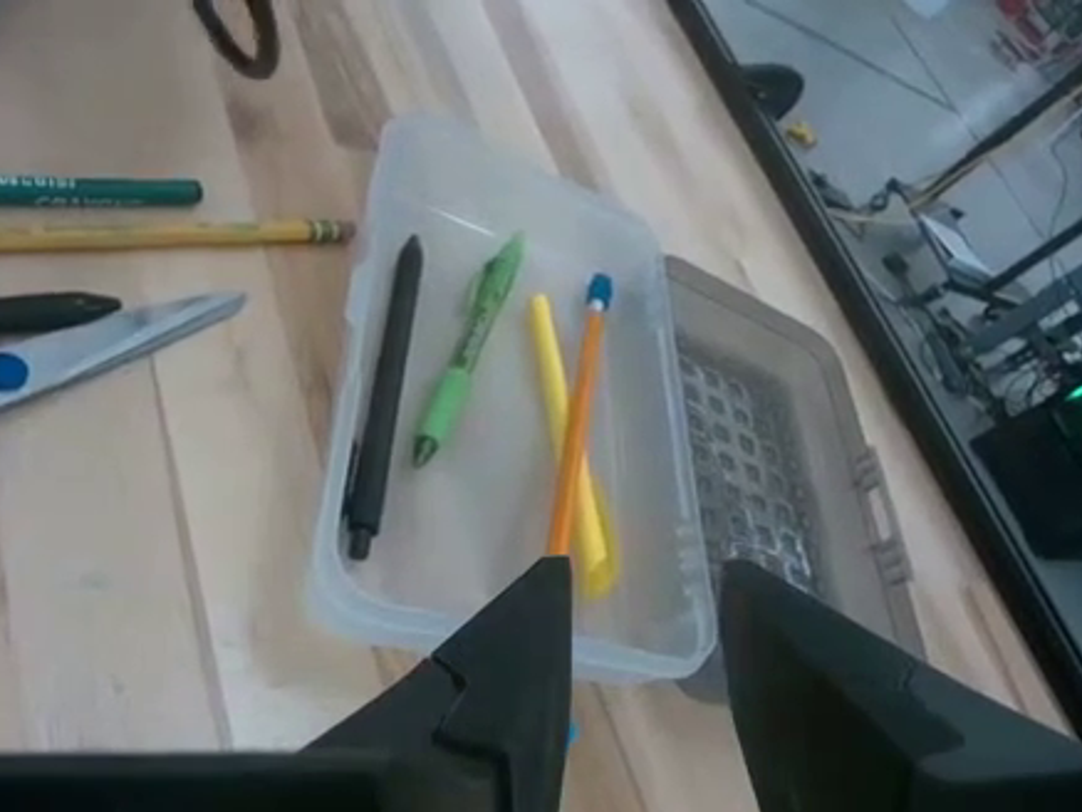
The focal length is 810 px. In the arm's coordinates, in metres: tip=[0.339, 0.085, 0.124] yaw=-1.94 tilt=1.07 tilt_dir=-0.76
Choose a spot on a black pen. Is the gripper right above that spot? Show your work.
Black pen: at (375, 456)
Where the gripper would land: (295, 774)
Gap right in the image ≈ 0.005 m
Gap up in the image ≈ 0.096 m
Image right, in the arm's axes = (cos(yaw), sin(yaw)) = (cos(-1.94), sin(-1.94)) = (-0.361, -0.933)
Image up, in the arm's axes = (-sin(yaw), cos(yaw)) = (0.933, -0.361)
Move = gap right * image right + gap up * image up = 0.005 * (-0.361, -0.933) + 0.096 * (0.933, -0.361) = (0.088, -0.039) m
New position = tip + move = (0.339, 0.085) + (0.088, -0.039) = (0.427, 0.046) m
Distance to move = sqrt(0.088^2 + (-0.039)^2) = 0.096 m
Lined up (within 0.02 m)? 0.096 >= 0.02, so no
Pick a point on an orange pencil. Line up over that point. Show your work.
Orange pencil: at (600, 293)
Where the gripper would land: (295, 774)
Gap right in the image ≈ 0.098 m
Gap up in the image ≈ 0.221 m
Image right, in the arm's axes = (cos(yaw), sin(yaw)) = (cos(-1.94), sin(-1.94)) = (-0.361, -0.933)
Image up, in the arm's axes = (-sin(yaw), cos(yaw)) = (0.933, -0.361)
Move = gap right * image right + gap up * image up = 0.098 * (-0.361, -0.933) + 0.221 * (0.933, -0.361) = (0.171, -0.171) m
New position = tip + move = (0.339, 0.085) + (0.171, -0.171) = (0.510, -0.086) m
Distance to move = sqrt(0.171^2 + (-0.171)^2) = 0.242 m
Lined up already (within 0.02 m)? 0.242 >= 0.02, so no
